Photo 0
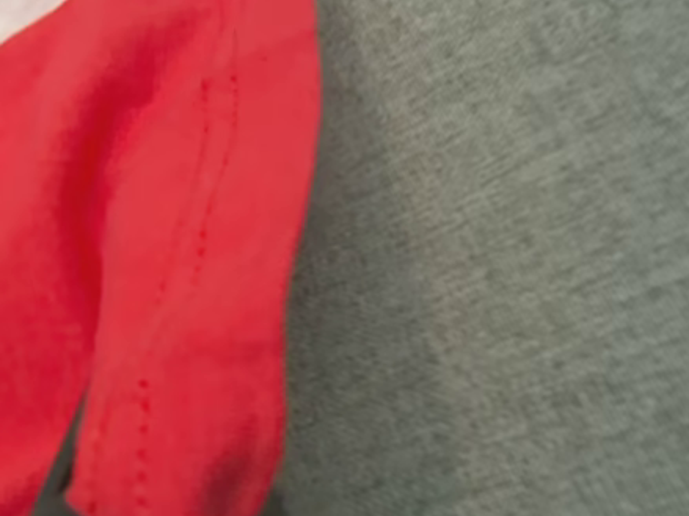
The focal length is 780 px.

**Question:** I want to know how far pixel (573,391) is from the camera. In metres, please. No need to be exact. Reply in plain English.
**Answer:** Pixel (573,391) has a depth from the camera of 0.10 m.

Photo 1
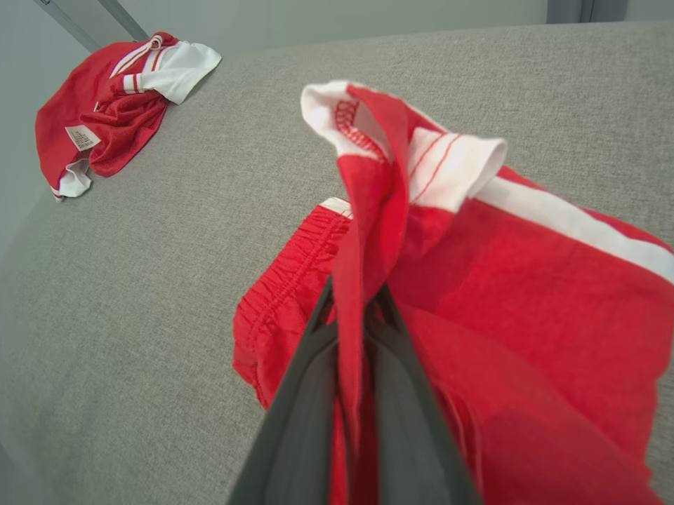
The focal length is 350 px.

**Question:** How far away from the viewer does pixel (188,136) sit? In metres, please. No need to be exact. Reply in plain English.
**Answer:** The camera sees pixel (188,136) at a depth of 0.33 m.

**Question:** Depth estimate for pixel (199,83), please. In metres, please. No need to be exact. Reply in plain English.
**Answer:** The camera's distance to pixel (199,83) comes out to 0.38 m.

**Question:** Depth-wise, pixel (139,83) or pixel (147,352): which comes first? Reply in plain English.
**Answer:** Pixel (139,83) and pixel (147,352) differ in depth, and the closer of them is pixel (147,352).

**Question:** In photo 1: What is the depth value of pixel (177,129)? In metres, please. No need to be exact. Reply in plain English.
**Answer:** Pixel (177,129) sits 0.35 m from the camera.

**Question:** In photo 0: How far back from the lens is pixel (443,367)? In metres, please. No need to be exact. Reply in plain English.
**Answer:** The camera's distance to pixel (443,367) comes out to 0.10 m.

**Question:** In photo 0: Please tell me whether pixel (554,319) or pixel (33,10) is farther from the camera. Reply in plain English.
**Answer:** Ranking pixel (554,319) and pixel (33,10) by depth, the farther comes out as pixel (33,10).

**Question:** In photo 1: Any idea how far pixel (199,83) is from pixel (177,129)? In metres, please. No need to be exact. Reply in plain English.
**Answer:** Pixel (177,129) lies at a distance from pixel (199,83) of about 0.07 m.

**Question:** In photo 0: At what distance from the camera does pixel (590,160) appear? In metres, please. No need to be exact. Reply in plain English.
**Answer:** In camera coordinates, pixel (590,160) has a depth of 0.11 m.

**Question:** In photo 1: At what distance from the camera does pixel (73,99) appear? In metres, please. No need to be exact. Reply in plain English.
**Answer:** Along the camera's viewing axis, pixel (73,99) is 0.39 m out.

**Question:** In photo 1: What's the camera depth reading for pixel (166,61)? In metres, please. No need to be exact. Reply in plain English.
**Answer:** Pixel (166,61) is at a depth of 0.38 m.

